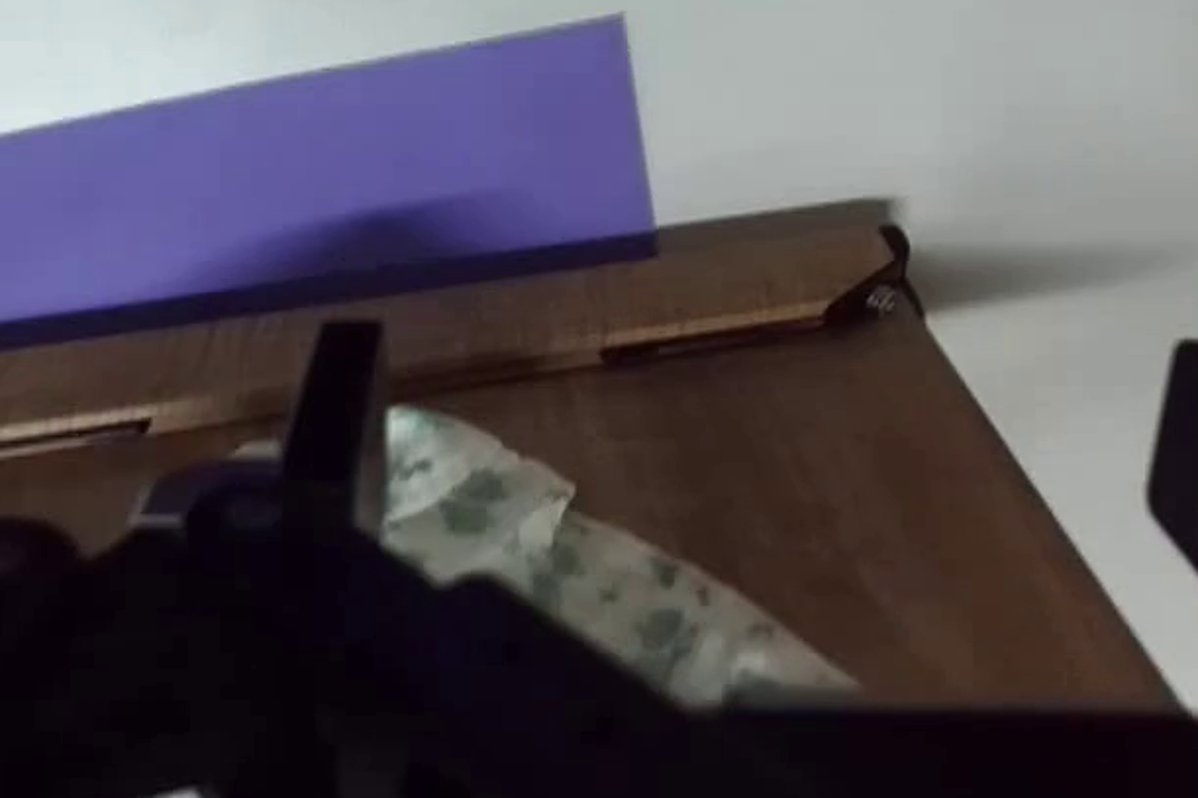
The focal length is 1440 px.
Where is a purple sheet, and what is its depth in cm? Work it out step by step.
Location: (428, 161)
Edges: (248, 87), (283, 284)
Apparent span = sqrt((283 - 248)^2 + (284 - 87)^2) = 200 px
Real span: about 7.1 cm
Distance = focal length * real span / apparent span = 1440 * 7.1 / 200 = 51.1 cm
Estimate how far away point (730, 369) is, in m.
0.49
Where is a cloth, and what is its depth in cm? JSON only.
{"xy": [479, 500], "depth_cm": 41.6}
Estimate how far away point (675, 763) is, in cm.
8.1
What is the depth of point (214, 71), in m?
0.48
